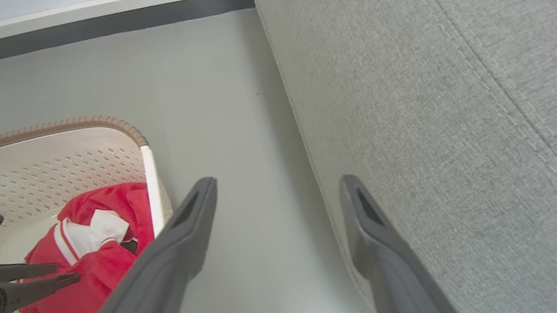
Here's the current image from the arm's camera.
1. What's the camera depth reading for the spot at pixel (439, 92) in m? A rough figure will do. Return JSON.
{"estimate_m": 0.16}
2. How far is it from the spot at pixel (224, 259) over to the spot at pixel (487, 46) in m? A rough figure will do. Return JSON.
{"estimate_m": 0.37}
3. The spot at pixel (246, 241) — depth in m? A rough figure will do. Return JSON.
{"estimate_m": 0.42}
